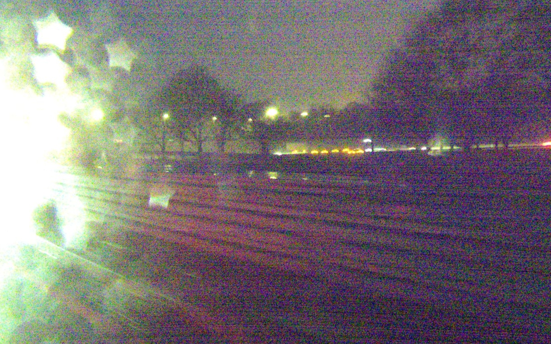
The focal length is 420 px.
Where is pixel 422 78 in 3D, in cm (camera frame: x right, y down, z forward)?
(932, -587, 2730)

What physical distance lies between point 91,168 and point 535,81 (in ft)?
89.0

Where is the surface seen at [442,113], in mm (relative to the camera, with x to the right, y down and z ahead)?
(11700, -4100, 30482)

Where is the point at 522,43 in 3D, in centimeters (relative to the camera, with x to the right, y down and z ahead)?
(1323, -679, 2326)

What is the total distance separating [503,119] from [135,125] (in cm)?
4818

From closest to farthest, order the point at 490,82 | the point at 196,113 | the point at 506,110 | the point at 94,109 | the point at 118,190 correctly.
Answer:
1. the point at 118,190
2. the point at 490,82
3. the point at 506,110
4. the point at 196,113
5. the point at 94,109

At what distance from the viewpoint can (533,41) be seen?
22.7 metres

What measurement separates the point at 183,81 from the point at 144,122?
11.2 metres

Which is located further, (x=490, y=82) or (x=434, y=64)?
(x=490, y=82)

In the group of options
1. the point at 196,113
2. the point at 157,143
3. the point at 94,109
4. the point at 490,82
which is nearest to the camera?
the point at 490,82

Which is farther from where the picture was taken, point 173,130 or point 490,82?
point 173,130

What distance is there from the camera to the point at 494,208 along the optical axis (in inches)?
97.8

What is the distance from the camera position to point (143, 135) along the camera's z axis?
59264 mm

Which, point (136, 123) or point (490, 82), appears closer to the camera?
point (490, 82)

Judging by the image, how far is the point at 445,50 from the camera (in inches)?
945

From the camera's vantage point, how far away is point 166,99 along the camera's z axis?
185 feet

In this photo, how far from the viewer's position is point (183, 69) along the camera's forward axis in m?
54.2

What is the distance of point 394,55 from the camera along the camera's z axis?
1054 inches

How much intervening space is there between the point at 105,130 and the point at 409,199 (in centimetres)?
7887

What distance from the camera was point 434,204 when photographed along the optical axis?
8.94 feet

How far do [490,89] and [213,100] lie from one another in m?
34.8

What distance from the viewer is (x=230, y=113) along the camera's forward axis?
58015 millimetres

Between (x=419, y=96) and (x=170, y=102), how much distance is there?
3551 centimetres
